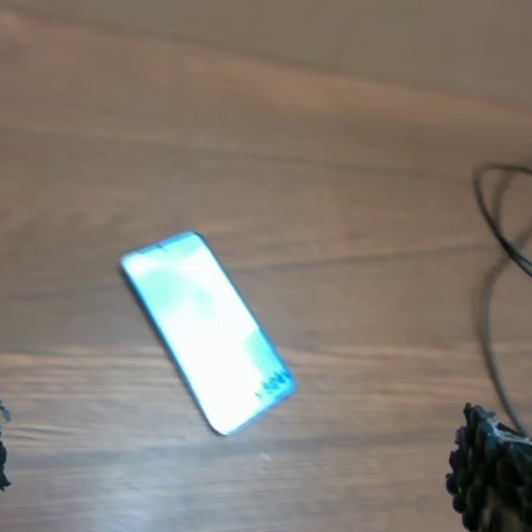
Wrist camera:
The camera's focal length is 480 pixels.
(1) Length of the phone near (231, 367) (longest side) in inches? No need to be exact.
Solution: 6
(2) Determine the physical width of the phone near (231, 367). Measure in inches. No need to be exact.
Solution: 3
